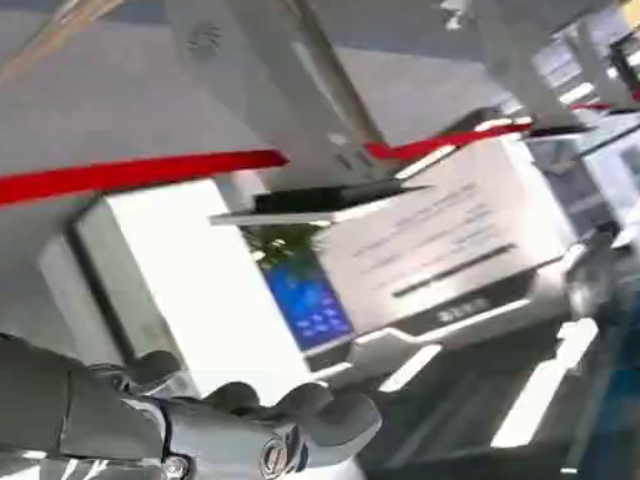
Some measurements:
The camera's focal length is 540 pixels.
<question>Quick check: how far is pixel <295, 144> from pixel <281, 126>? I need it in meters.</question>
<answer>0.051</answer>
<question>Is pixel <295, 144> at less than 0.6 metres from the camera?</question>
<answer>no</answer>
<question>Checking: how far is pixel <281, 126> from my camera right now? I need it in meters.</question>
<answer>1.183</answer>
<question>camera to pixel <292, 76> distance pls
I need it in meters.</question>
<answer>1.191</answer>
